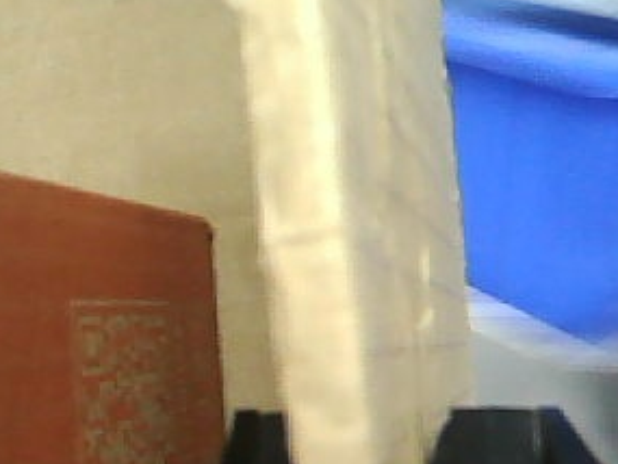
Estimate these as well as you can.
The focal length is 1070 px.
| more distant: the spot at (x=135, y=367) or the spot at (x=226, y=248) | spot at (x=226, y=248) |
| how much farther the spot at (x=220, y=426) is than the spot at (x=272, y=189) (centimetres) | 17.9 |
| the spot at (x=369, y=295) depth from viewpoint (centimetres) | 7.9 |
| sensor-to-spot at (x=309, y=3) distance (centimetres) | 7.3 |
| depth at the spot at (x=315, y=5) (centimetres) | 7.3 |
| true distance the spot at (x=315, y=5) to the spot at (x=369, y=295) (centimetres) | 2.2 |
